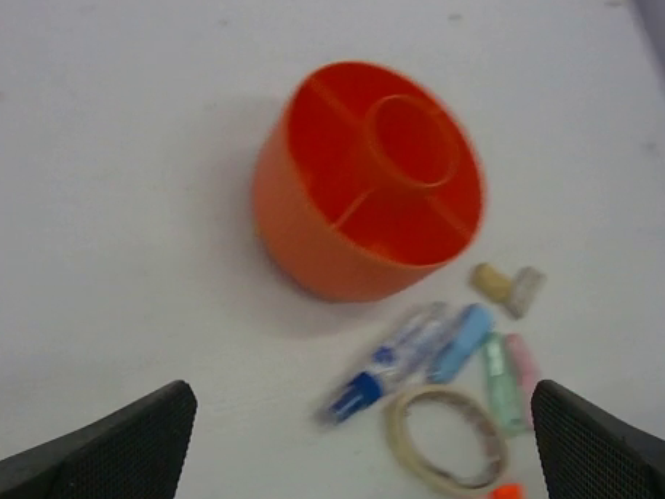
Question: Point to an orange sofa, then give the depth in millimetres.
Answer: Orange sofa not visible

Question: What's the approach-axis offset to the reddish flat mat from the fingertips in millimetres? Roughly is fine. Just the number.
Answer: Not in the image

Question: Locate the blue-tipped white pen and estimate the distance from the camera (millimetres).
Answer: (x=384, y=365), 406 millimetres

